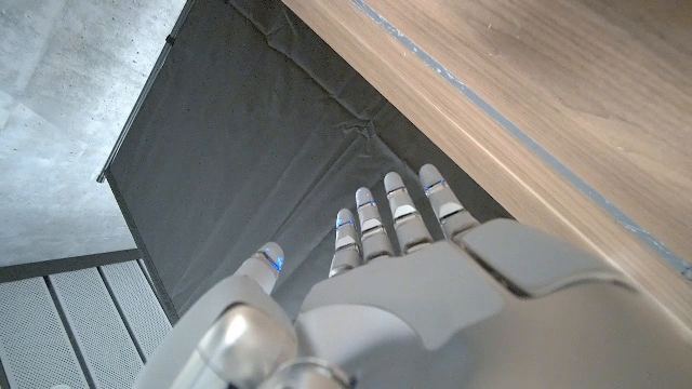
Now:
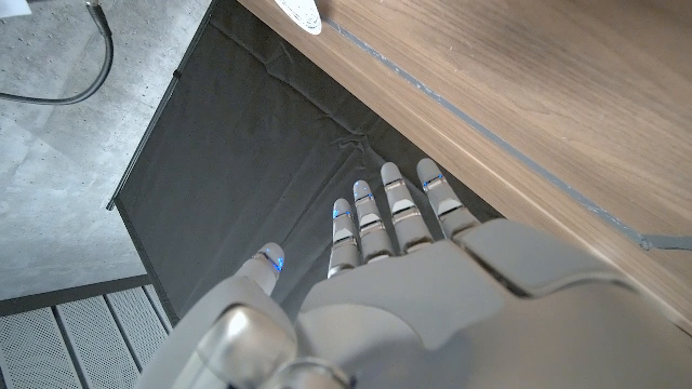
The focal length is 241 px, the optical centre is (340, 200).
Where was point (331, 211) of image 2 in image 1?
[331, 200]
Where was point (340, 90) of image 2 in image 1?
[346, 68]
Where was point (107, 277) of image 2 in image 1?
[100, 249]
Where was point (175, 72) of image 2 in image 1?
[168, 38]
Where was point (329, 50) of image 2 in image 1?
[336, 21]
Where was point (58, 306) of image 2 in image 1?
[51, 276]
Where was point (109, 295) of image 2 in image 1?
[103, 267]
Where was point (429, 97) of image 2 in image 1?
[450, 85]
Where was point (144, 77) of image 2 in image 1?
[134, 41]
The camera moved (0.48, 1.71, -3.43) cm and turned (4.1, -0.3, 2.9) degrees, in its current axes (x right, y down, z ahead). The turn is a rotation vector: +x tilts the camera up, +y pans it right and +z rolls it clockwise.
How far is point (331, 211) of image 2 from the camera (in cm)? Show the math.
In image 1: (331, 200)
Lens distortion: small
With the camera's turn undone = (331, 200) rotated by (-4.1, 0.3, -2.9) degrees = (333, 218)
Parallax in y = 218 − 211 = 7 px, too small to triangulate
Depth by eye ≈ 61.5 cm
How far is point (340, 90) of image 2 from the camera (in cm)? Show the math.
In image 1: (346, 68)
Lens distortion: small, but non-square pixels can throw off triangulation
Depth by eye ≈ 64.2 cm
